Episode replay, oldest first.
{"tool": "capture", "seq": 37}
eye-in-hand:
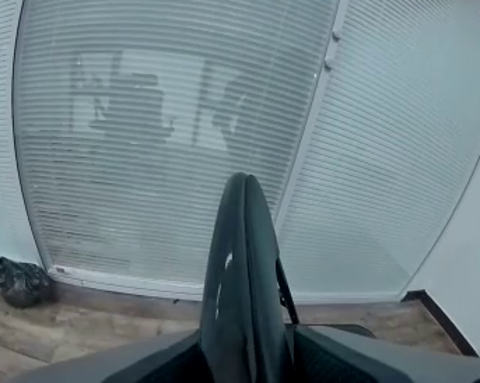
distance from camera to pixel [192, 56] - 619 mm
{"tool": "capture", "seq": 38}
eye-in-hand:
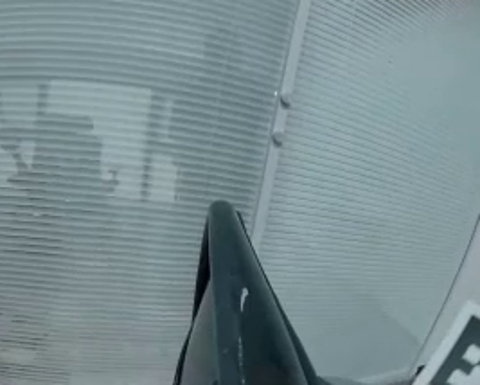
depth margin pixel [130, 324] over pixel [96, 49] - 141 mm
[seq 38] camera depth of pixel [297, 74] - 774 mm
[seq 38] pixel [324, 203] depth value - 867 mm
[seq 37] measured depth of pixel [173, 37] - 590 mm
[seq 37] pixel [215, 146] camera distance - 724 mm
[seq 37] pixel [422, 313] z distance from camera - 1075 mm
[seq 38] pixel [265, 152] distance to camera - 794 mm
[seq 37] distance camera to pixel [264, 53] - 632 mm
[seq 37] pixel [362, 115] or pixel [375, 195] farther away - pixel [375, 195]
